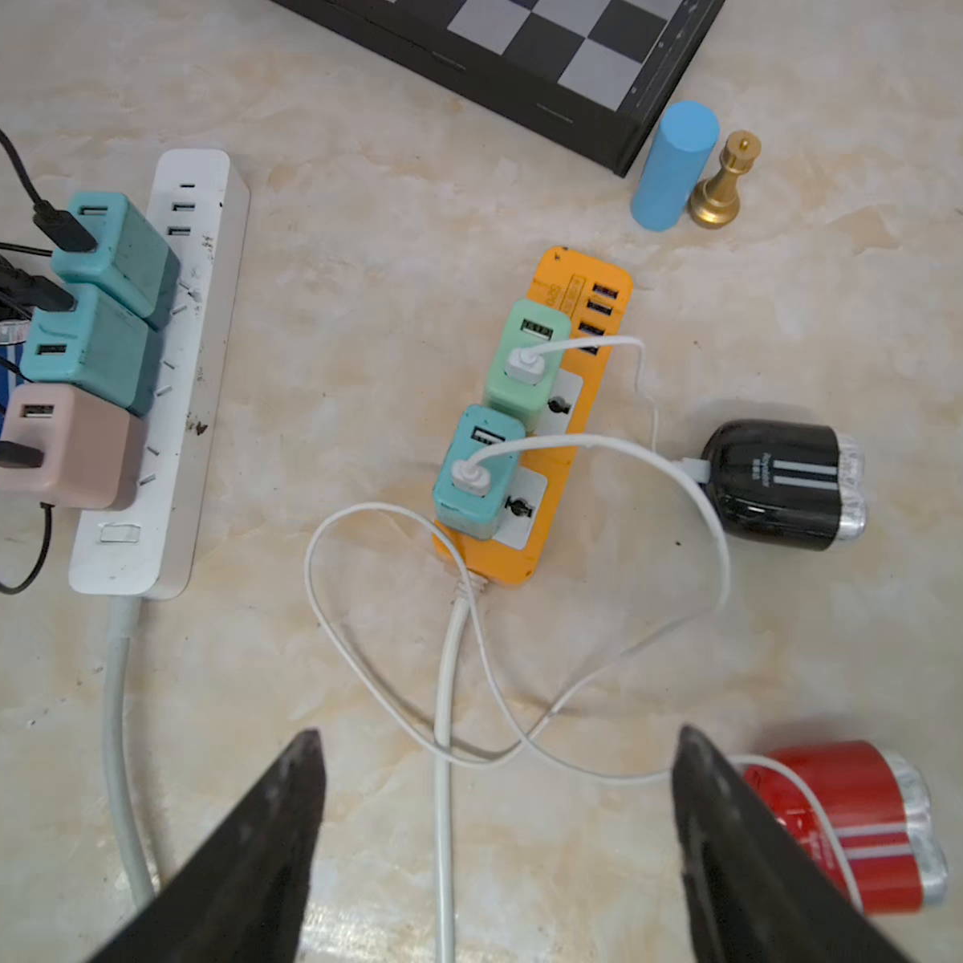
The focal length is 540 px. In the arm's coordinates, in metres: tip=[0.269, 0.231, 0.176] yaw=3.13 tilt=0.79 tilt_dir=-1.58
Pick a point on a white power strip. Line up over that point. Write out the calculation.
White power strip: pixel (135, 546)
Spot straight below the gripper: (500, 699)
Error right in the picture ~ -0.165 m
Error up in the picture ~ 0.059 m
Picture right, in the arm's axes = (cos(yaw), sin(yaw)) = (cos(3.13), sin(3.13)) = (-1.000, 0.012)
Picture up, in the arm's axes = (-sin(yaw), cos(yaw)) = (-0.012, -1.000)
Move = error right * picture right + error up * picture up = -0.165 * (-1.000, 0.012) + 0.059 * (-0.012, -1.000) = (0.164, -0.061) m
Goal = tip + move = (0.269, 0.231) + (0.164, -0.061) = (0.433, 0.170) m
Length of the move = sqrt(0.164**2 + (-0.061)**2) = 0.175 m
Already lined up (within 0.02 m)? 0.175 >= 0.02, so no
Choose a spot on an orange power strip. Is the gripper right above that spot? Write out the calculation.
Orange power strip: pixel (579, 286)
Spot straight below the gripper: (500, 699)
Error right in the picture ~ 0.038 m
Error up in the picture ~ 0.186 m
Picture right, in the arm's axes = (cos(yaw), sin(yaw)) = (cos(3.13), sin(3.13)) = (-1.000, 0.012)
Picture up, in the arm's axes = (-sin(yaw), cos(yaw)) = (-0.012, -1.000)
Move = error right * picture right + error up * picture up = 0.038 * (-1.000, 0.012) + 0.186 * (-0.012, -1.000) = (-0.040, -0.186) m
Goal = tip + move = (0.269, 0.231) + (-0.040, -0.186) = (0.229, 0.045) m
Length of the move = sqrt((-0.040)**2 + (-0.186)**2) = 0.190 m
Lined up (within 0.02 m)? 0.190 >= 0.02, so no
